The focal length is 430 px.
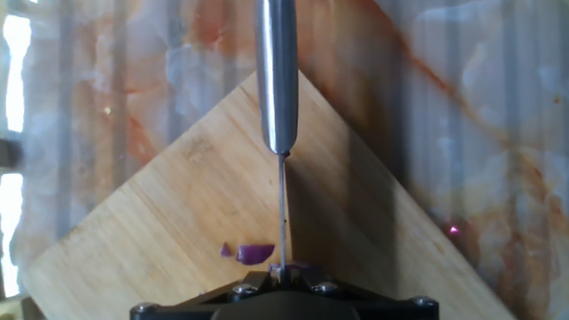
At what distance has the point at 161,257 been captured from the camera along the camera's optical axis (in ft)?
0.962

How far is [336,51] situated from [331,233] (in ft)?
0.427

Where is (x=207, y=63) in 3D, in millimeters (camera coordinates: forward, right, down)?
(316, -56, -70)

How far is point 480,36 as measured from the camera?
309mm

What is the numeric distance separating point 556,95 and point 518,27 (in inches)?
2.19

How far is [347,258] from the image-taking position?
0.289 metres

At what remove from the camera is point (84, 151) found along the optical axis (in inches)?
12.50

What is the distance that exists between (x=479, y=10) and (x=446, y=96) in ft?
0.219

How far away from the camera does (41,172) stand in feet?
1.044

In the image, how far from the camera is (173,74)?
0.317 meters

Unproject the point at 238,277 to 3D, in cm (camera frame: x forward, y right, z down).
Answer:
(29.1, -3.0, 7.8)

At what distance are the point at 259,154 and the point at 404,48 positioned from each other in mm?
129

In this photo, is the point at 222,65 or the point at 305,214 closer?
the point at 305,214

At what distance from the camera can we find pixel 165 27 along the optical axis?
31.9cm

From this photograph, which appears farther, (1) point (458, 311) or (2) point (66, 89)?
(2) point (66, 89)

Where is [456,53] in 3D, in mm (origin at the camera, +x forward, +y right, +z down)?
(309, 123, -76)

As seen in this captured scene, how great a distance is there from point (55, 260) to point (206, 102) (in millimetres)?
147

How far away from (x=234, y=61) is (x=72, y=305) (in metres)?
0.199

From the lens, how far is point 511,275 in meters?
0.300

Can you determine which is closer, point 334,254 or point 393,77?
point 334,254

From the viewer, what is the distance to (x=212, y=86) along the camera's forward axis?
0.315 meters
